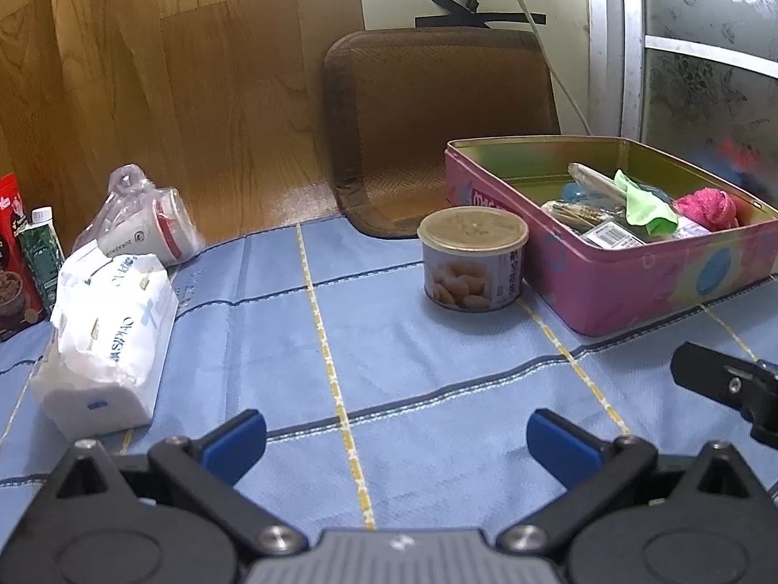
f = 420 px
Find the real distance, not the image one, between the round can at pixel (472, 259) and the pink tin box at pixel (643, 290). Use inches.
4.9 in
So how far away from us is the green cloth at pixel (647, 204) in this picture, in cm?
30.7 cm
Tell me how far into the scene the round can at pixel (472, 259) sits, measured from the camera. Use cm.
27.6 cm
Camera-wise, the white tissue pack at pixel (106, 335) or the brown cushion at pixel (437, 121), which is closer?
The white tissue pack
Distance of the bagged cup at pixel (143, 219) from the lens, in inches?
15.1 in
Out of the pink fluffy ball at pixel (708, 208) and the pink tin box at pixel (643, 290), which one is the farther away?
The pink fluffy ball
